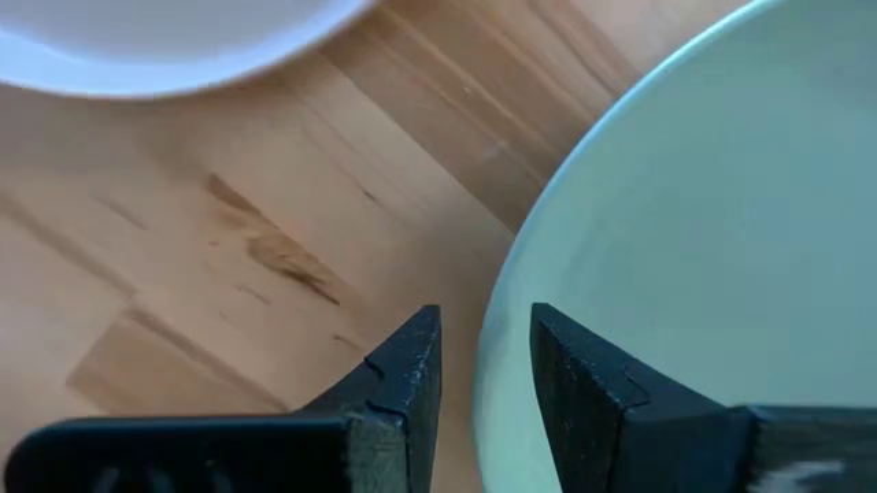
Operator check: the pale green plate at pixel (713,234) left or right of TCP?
Right

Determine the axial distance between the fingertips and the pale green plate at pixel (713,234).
Roughly 0.023 metres

